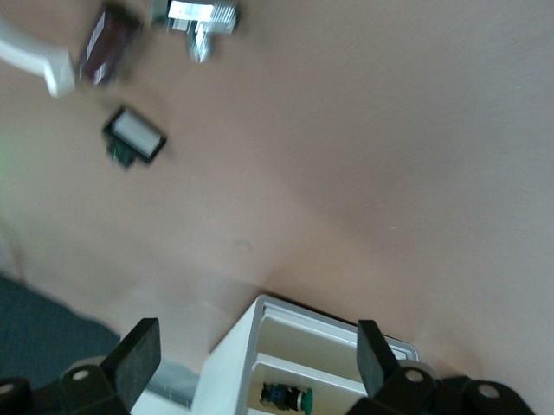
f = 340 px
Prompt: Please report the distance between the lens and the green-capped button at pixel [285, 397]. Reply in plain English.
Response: 522 millimeters, roughly.

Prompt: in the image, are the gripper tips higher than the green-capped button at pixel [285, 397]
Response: Yes.

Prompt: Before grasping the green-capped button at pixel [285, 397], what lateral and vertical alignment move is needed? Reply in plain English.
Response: 18 millimeters right and 260 millimeters down in the tool frame.

